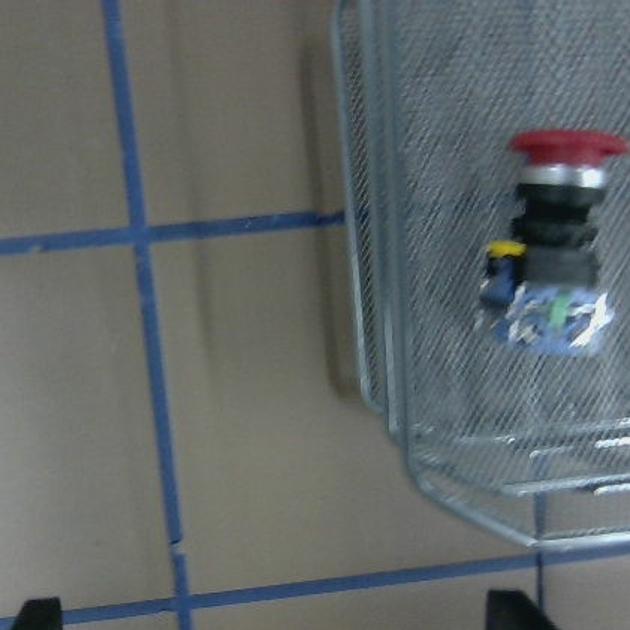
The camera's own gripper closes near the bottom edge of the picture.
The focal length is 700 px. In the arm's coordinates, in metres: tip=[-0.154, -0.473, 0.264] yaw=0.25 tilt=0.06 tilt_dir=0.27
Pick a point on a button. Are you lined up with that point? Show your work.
Button: pixel (557, 225)
Spot straight below the gripper: (211, 404)
Offset right in the picture ≈ 0.179 m
Offset up in the picture ≈ 0.101 m
Picture right, in the arm's axes = (cos(yaw), sin(yaw)) = (cos(0.25), sin(0.25)) = (0.969, 0.247)
Picture up, in the arm's axes = (-sin(yaw), cos(yaw)) = (-0.247, 0.969)
Move = offset right * picture right + offset up * picture up = 0.179 * (0.969, 0.247) + 0.101 * (-0.247, 0.969) = (0.149, 0.142) m
Goal = tip + move = (-0.154, -0.473) + (0.149, 0.142) = (-0.005, -0.331) m
Length of the move = sqrt(0.149^2 + 0.142^2) = 0.206 m
Lined up (within 0.02 m)? 0.206 >= 0.02, so no
